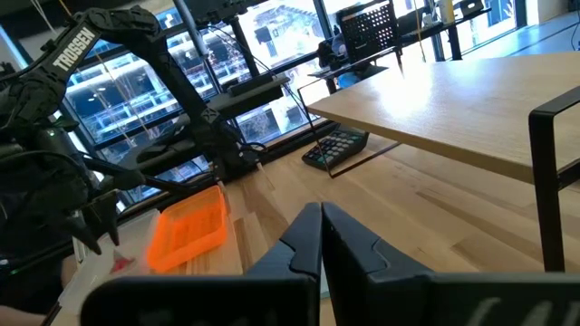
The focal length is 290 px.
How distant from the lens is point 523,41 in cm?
348.5

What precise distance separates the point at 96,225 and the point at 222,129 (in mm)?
354

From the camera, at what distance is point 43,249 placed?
2.343 feet

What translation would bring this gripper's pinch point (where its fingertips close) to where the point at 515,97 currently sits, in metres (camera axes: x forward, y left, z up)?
(0.131, -0.170, 0.074)

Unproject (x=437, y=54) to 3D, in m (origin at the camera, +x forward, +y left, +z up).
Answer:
(3.315, -1.595, 1.240)

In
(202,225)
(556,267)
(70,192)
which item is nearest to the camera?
(556,267)

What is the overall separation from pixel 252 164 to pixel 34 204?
445mm

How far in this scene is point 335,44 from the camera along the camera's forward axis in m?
2.42

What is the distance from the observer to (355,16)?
2239 millimetres

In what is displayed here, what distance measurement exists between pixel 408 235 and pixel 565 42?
4108 millimetres

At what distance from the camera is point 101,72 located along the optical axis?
10.722ft

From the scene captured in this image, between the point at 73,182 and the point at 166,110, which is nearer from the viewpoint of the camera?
the point at 73,182

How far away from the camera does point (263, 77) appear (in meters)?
1.20

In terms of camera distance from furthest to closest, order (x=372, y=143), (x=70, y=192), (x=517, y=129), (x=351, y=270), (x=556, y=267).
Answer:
(x=372, y=143) > (x=70, y=192) > (x=517, y=129) > (x=556, y=267) > (x=351, y=270)

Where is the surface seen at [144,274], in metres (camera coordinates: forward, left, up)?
(0.490, 0.253, -0.185)

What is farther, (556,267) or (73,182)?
(73,182)

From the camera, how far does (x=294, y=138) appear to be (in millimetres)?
840

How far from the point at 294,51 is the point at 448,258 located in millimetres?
3453

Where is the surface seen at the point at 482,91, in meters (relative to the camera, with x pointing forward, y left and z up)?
(0.279, -0.178, 0.070)

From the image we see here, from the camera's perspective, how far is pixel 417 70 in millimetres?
454

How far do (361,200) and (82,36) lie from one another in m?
0.53

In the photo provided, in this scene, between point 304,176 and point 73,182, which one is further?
point 304,176

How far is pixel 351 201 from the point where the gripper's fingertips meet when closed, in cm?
37.0

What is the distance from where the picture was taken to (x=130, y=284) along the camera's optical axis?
0.04m

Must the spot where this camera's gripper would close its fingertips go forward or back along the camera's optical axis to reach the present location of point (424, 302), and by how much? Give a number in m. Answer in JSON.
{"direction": "back", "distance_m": 0.071}

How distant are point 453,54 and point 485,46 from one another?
3.656 ft

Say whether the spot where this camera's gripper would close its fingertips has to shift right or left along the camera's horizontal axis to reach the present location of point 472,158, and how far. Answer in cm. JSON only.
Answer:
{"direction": "right", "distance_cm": 10.6}
